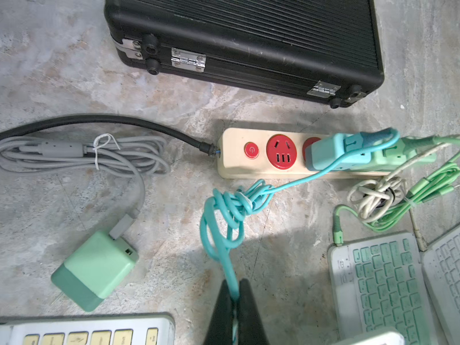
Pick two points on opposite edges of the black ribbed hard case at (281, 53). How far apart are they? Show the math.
Actual size ≈ 28.9 cm
Edge pixels: (118, 53), (380, 53)
Size in pixels = 380 - 118 = 262 px
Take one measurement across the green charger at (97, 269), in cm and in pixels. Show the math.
Actual size ≈ 4.1 cm
Edge pixels: (76, 250), (115, 286)
Size in pixels = sqrt((115 - 76)^2 + (286 - 250)^2) = 53 px
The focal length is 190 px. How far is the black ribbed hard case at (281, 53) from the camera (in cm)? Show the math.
Depth = focal length * actual size / size in pixels = 190 * 28.9 / 262 = 21.0 cm
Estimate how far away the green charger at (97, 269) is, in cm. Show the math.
Depth = focal length * actual size / size in pixels = 190 * 4.1 / 53 = 14.7 cm
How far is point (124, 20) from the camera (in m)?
0.156
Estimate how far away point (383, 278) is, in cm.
24.9
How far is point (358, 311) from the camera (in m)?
0.232
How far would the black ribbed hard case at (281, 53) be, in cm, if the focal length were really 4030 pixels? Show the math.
Depth = focal length * actual size / size in pixels = 4030 * 28.9 / 262 = 444.5 cm
